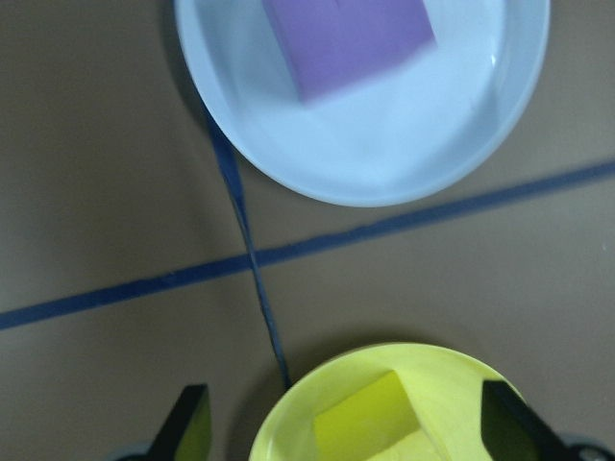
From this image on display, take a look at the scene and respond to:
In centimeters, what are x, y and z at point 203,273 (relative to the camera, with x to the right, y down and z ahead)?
(-6.5, 2.6, 26.9)

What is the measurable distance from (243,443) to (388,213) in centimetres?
17.7

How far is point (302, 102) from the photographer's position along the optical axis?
0.249 m

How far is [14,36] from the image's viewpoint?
0.791ft

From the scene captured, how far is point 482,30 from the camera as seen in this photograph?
0.247 metres

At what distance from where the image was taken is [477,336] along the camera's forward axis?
0.283m

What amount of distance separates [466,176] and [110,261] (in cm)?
21.9

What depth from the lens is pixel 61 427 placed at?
0.287 meters

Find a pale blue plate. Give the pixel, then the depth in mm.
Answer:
(384, 163), 257 mm

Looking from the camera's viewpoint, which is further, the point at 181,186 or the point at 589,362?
the point at 589,362

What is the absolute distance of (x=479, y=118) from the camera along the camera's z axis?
0.829 feet

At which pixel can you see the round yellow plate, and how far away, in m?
(404, 385), 0.284 m

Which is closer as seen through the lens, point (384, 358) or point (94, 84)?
point (94, 84)

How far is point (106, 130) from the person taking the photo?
0.252 m

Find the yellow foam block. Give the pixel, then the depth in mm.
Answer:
(370, 423), 266 mm

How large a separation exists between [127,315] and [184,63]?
0.503 ft

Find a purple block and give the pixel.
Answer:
(346, 39)

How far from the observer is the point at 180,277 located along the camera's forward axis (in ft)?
0.882

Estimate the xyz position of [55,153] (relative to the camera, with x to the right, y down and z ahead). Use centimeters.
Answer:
(-14.6, -4.4, 25.4)

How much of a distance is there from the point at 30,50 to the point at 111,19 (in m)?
0.049
